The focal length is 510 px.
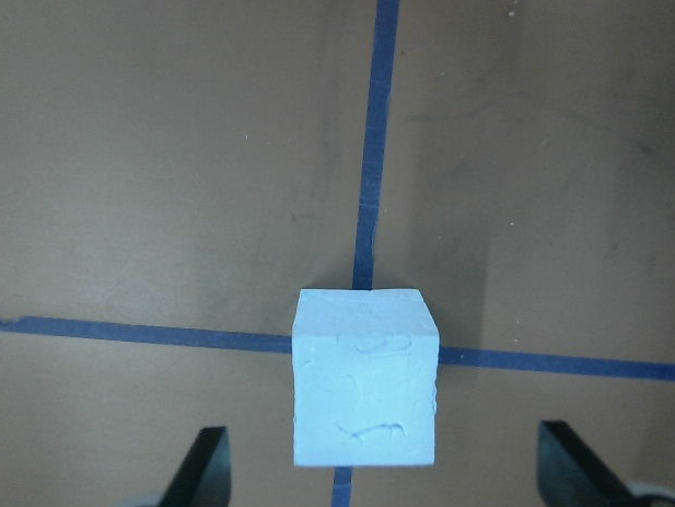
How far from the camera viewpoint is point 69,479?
0.946ft

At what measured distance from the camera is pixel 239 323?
0.263m

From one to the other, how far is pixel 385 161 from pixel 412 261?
0.169 feet

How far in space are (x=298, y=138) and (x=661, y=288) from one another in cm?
19.8

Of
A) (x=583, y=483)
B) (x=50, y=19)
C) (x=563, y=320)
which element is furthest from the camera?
(x=563, y=320)

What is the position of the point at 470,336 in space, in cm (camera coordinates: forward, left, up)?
(26.3, -7.0, -4.3)

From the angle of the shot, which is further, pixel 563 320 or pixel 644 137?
pixel 563 320

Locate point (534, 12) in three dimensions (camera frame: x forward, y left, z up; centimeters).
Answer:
(22.2, -8.8, 10.7)

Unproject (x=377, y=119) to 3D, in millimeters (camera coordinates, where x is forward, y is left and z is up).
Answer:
(236, -19, 62)

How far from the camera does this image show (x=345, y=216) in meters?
0.248

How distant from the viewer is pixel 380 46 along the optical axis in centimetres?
22.7

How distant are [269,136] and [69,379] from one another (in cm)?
16.8

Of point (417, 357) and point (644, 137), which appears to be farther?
point (644, 137)

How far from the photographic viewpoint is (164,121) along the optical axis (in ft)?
0.778

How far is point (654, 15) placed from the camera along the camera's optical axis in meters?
0.222

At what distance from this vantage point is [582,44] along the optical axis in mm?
225

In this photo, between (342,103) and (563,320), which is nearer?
(342,103)

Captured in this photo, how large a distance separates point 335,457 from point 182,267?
4.63 inches

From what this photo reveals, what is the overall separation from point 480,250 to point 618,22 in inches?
4.70

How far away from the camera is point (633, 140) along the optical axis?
23.6 cm

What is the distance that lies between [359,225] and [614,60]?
0.139 m

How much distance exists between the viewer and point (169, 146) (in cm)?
24.0

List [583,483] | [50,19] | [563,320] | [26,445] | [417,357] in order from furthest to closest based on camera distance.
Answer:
[26,445]
[563,320]
[50,19]
[417,357]
[583,483]
